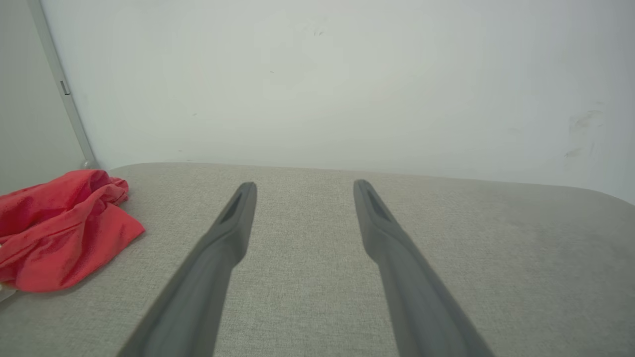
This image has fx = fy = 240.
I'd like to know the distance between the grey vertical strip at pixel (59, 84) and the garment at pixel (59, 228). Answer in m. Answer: 0.633 metres.
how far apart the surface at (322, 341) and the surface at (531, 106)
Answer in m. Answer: 0.757 metres.
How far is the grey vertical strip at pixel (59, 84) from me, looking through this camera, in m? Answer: 0.593 metres.
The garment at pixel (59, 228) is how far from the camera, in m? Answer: 0.211 metres.
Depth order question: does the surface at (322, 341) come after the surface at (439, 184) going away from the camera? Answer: Nope.
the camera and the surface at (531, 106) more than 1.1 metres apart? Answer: Nope.
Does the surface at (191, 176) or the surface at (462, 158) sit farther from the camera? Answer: The surface at (462, 158).
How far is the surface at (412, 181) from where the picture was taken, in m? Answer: 0.466 metres.
